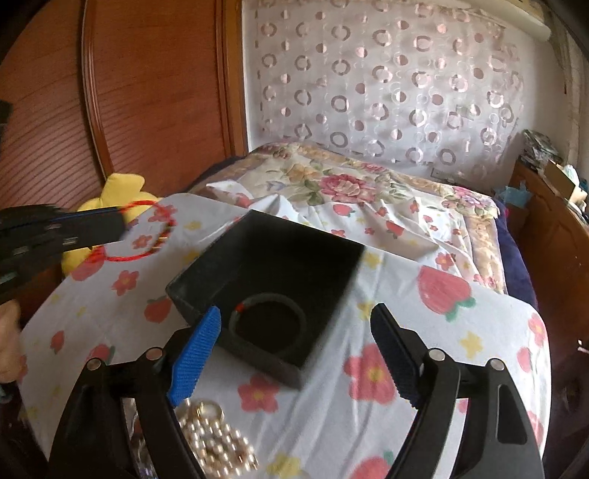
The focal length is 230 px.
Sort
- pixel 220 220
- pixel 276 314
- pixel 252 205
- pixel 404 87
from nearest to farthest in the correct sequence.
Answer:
pixel 276 314 → pixel 220 220 → pixel 252 205 → pixel 404 87

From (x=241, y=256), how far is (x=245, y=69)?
2194 millimetres

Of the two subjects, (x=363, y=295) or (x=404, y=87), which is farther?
(x=404, y=87)

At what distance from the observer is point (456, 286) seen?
0.229 m

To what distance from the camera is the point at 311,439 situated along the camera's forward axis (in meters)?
0.123

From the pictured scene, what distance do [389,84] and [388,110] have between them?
0.223m

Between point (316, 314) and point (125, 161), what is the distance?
2.836 feet

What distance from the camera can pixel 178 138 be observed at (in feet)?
2.841

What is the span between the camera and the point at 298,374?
0.393 ft

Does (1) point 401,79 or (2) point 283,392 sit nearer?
(2) point 283,392

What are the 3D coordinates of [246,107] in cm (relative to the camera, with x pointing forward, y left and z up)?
(194.7, 45.8, 127.6)

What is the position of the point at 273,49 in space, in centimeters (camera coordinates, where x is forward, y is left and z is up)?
(150.0, 18.2, 164.1)

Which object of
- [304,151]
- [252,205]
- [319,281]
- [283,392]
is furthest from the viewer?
[304,151]

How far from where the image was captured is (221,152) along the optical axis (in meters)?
1.164

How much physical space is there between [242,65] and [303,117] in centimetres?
79.4

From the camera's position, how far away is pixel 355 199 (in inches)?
35.73

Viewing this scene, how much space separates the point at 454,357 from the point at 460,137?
6.174 ft

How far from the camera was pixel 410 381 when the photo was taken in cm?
6.3

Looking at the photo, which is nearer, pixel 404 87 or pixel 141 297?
pixel 141 297

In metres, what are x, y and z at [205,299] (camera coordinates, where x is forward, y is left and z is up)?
(0.213, 0.088, -0.059)

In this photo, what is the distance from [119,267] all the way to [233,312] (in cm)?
19.9

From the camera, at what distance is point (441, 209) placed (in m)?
0.869

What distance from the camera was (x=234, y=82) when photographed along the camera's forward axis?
1672mm
